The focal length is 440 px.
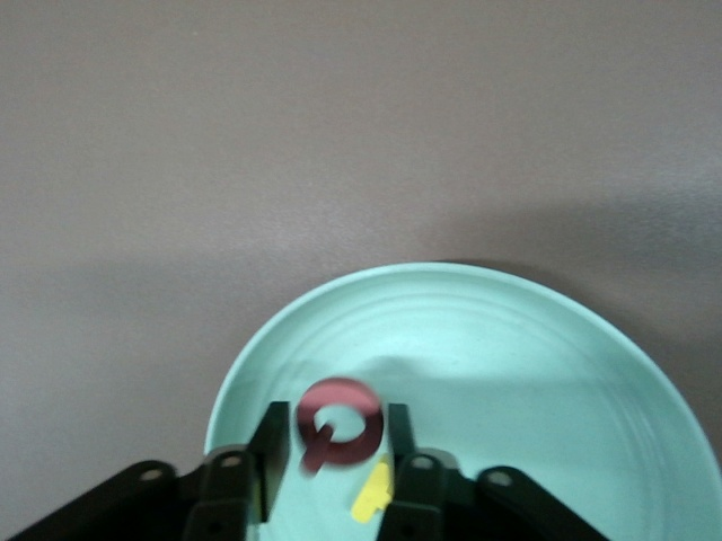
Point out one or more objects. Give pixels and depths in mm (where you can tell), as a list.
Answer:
- yellow letter (372,496): 189 mm
- red letter (339,424)
- mint plate (508,361): 174 mm

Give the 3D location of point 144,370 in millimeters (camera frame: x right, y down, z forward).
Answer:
(-115, 50, 227)

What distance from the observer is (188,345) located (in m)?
0.220

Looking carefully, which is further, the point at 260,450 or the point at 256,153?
the point at 256,153

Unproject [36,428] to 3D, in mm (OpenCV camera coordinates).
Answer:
(-188, 88, 249)

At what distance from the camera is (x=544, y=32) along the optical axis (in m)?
0.170

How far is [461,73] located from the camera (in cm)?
17.8

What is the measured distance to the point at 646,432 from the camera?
156 millimetres

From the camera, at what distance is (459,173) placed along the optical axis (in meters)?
0.181

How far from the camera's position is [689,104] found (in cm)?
16.0

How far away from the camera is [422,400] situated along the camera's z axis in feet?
0.613

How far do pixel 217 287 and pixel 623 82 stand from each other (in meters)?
0.194

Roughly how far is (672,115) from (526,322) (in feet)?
0.310

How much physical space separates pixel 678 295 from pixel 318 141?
0.159m

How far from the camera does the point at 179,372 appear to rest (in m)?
0.222

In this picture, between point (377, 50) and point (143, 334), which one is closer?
point (377, 50)

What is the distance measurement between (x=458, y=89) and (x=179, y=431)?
212mm

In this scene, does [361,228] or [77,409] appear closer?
[361,228]
